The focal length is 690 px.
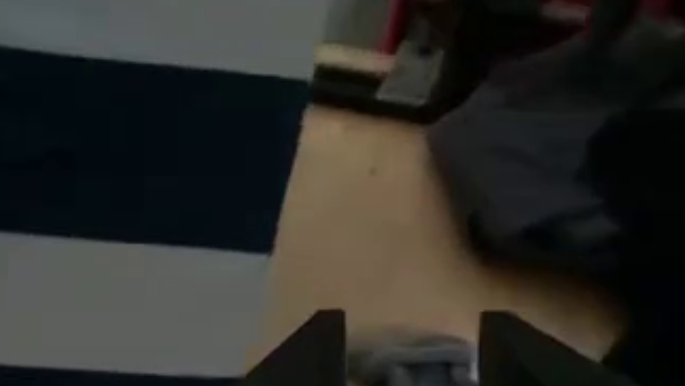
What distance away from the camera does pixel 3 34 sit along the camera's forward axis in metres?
0.18

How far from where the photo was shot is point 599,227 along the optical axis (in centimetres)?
49.3

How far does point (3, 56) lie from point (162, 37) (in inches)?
1.73

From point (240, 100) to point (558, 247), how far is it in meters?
0.36

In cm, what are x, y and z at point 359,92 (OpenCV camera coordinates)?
(1.8, -10.5, 72.7)

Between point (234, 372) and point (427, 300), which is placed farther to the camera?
point (427, 300)

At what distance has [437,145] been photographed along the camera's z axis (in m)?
0.60

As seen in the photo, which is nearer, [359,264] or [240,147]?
[240,147]

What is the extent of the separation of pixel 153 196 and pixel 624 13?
11.59 inches

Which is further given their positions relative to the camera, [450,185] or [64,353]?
[450,185]

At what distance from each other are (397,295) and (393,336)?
0.163 feet

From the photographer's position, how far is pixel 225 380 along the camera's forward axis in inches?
10.85

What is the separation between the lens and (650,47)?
0.57 m

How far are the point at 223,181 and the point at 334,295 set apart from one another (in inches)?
10.30

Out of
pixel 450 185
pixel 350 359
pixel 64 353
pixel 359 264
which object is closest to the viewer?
pixel 64 353

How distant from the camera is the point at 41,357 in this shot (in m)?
0.26

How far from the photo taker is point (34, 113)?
195mm

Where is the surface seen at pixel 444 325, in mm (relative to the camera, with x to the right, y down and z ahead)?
(67, 87, 448)

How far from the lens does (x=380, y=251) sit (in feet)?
1.68

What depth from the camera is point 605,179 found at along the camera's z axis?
523mm

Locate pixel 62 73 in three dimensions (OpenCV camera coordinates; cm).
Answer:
(-7.5, -3.2, 18.8)

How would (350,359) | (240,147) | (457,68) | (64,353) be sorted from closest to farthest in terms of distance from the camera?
(240,147)
(64,353)
(350,359)
(457,68)

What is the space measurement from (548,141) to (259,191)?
15.72 inches
